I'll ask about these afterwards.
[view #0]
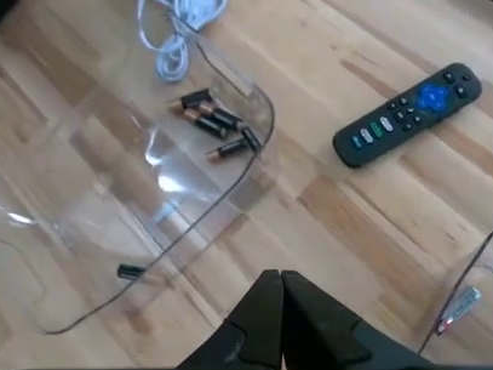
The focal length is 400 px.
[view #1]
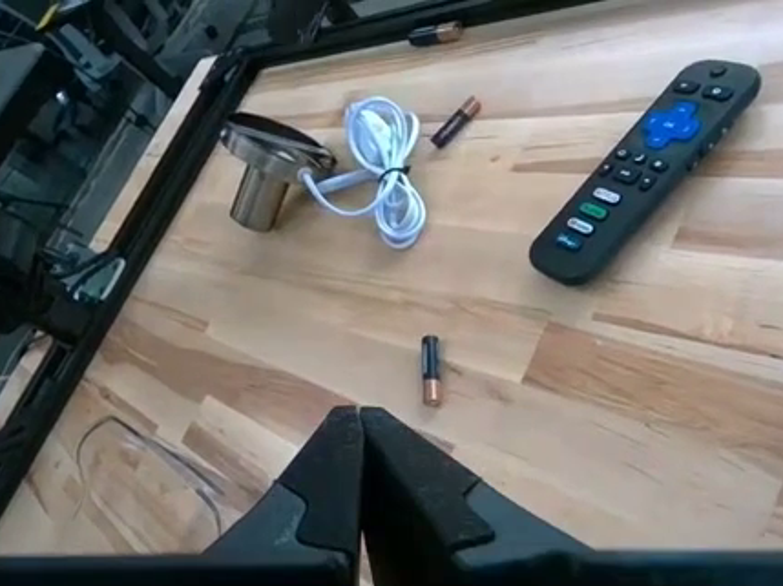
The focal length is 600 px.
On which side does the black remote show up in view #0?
Right

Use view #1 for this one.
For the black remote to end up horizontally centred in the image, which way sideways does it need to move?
Left

